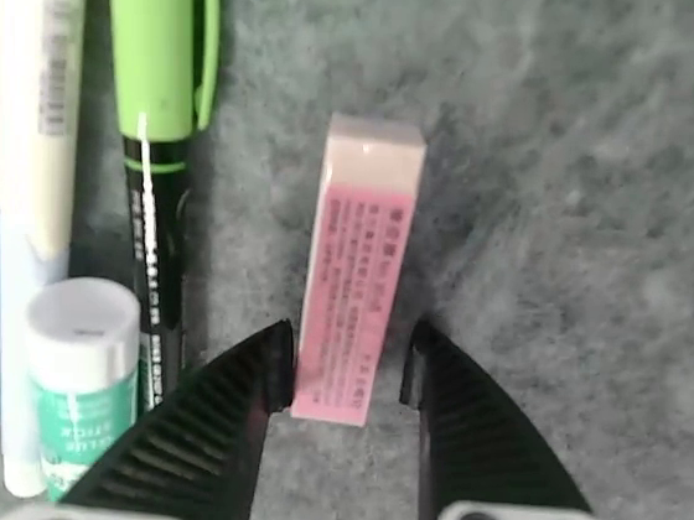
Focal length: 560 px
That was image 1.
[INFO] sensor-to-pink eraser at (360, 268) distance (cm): 9.7
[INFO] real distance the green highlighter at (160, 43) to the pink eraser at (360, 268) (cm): 4.8
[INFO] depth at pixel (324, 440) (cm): 13.7
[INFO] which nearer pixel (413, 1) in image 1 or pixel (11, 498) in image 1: pixel (413, 1) in image 1
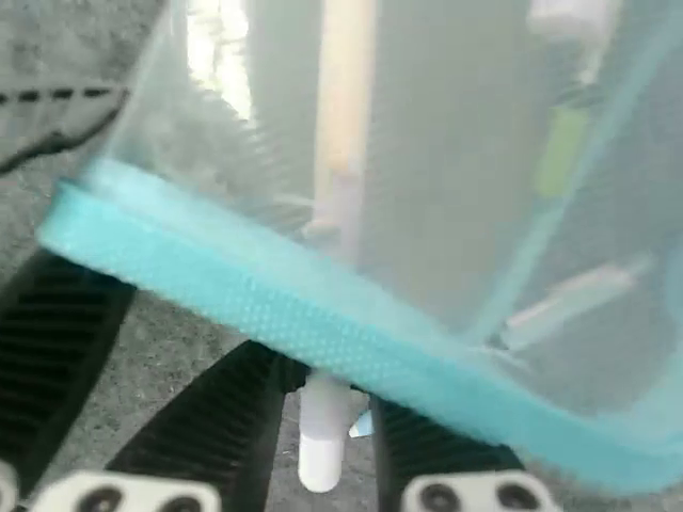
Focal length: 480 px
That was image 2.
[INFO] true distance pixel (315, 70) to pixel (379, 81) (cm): 2.0
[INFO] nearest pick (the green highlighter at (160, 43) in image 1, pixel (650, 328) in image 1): green highlighter at (160, 43) in image 1
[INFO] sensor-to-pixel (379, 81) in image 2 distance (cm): 15.3
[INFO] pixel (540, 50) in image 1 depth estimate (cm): 9.2
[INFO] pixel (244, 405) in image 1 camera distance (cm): 9.9
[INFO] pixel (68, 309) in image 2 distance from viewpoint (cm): 9.7
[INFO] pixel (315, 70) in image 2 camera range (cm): 14.9
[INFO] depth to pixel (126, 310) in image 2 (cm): 11.0
